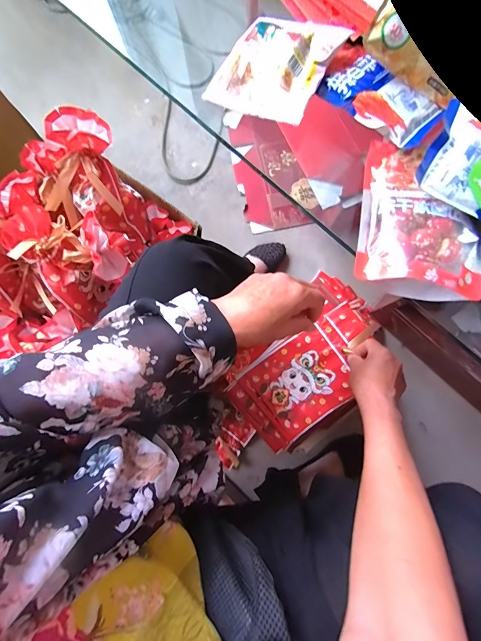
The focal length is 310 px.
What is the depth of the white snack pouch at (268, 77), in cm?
34.2
